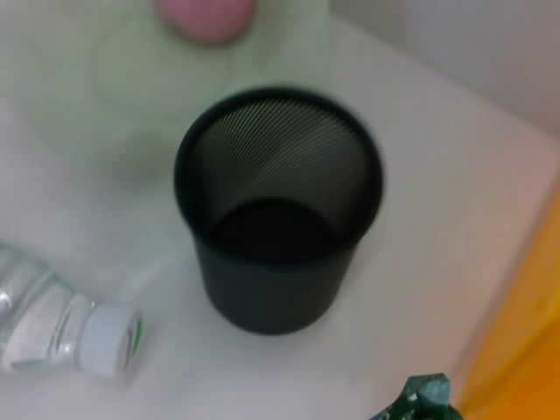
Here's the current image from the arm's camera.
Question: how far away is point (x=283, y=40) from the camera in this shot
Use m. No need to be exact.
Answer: 0.35

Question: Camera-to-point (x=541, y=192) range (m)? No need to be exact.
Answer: 0.33

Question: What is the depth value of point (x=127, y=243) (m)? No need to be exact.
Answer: 0.31

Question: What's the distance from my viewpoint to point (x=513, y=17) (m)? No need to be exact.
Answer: 0.31

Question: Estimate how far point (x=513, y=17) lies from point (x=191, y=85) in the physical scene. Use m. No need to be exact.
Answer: 0.20

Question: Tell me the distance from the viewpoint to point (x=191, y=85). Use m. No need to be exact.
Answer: 0.35

